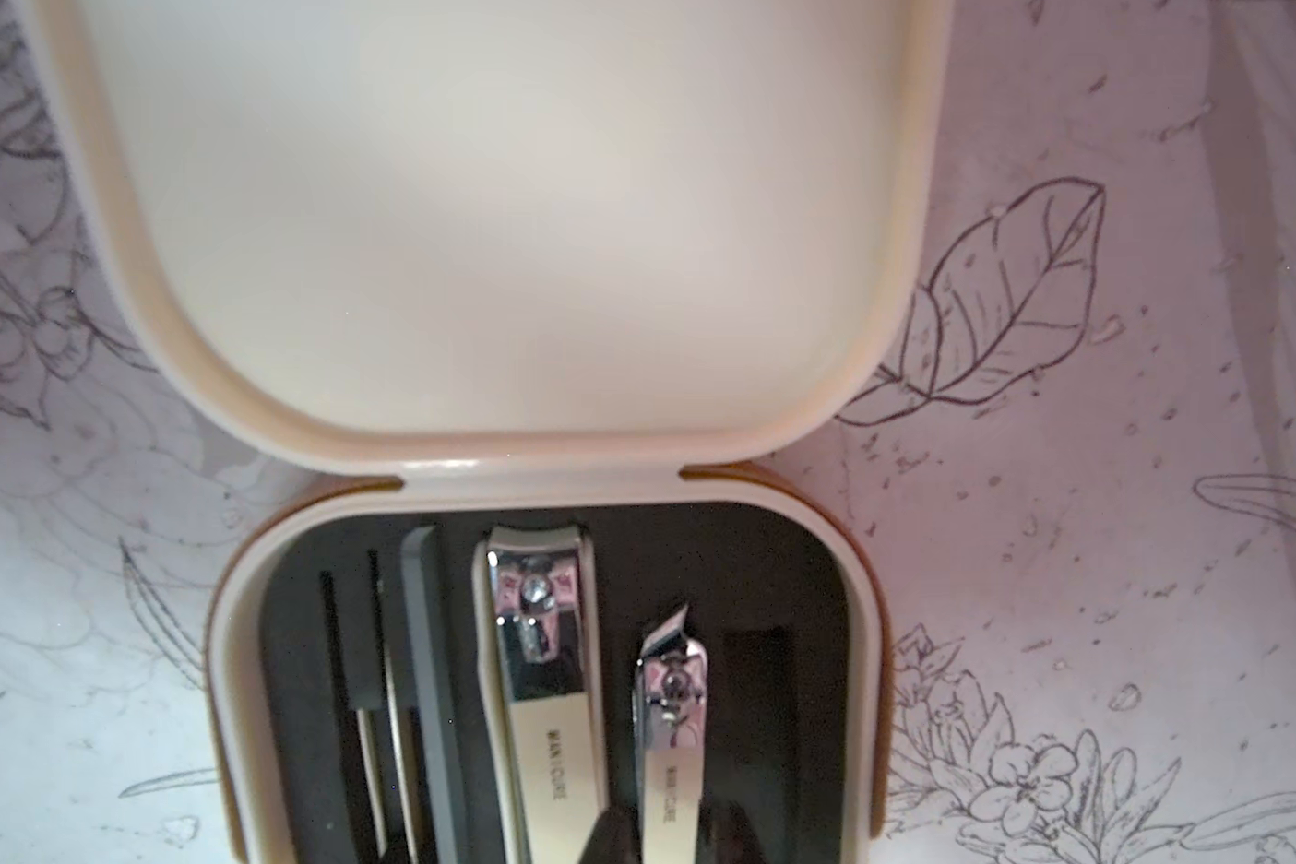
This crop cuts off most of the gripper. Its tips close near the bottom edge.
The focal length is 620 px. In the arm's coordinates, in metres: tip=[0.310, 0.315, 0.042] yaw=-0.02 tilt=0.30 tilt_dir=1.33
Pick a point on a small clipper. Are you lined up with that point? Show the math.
Small clipper: pixel (675, 659)
Spot straight below the gripper: (669, 784)
Gap right in the picture: about 0.002 m
Gap up in the picture: about 0.022 m
Picture right, in the arm's axes = (cos(yaw), sin(yaw)) = (cos(-0.02), sin(-0.02)) = (1.000, -0.020)
Picture up, in the arm's axes = (-sin(yaw), cos(yaw)) = (0.020, 1.000)
Move = gap right * picture right + gap up * picture up = 0.002 * (1.000, -0.020) + 0.022 * (0.020, 1.000) = (0.002, 0.022) m
Goal = tip + move = (0.310, 0.315) + (0.002, 0.022) = (0.312, 0.337) m
Length of the move = sqrt(0.002^2 + 0.022^2) = 0.022 m
Lined up (within 0.02 m)? 0.022 >= 0.02, so no
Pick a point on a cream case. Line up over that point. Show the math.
Cream case: pixel (509, 214)
Spot straight below the gripper: (669, 784)
Gap right in the picture: about -0.022 m
Gap up in the picture: about 0.086 m
Picture right, in the arm's axes = (cos(yaw), sin(yaw)) = (cos(-0.02), sin(-0.02)) = (1.000, -0.020)
Picture up, in the arm's axes = (-sin(yaw), cos(yaw)) = (0.020, 1.000)
Move = gap right * picture right + gap up * picture up = -0.022 * (1.000, -0.020) + 0.086 * (0.020, 1.000) = (-0.020, 0.086) m
Goal = tip + move = (0.310, 0.315) + (-0.020, 0.086) = (0.290, 0.401) m
Length of the move = sqrt((-0.020)^2 + 0.086^2) = 0.088 m
Lined up already (within 0.02 m)? 0.088 >= 0.02, so no
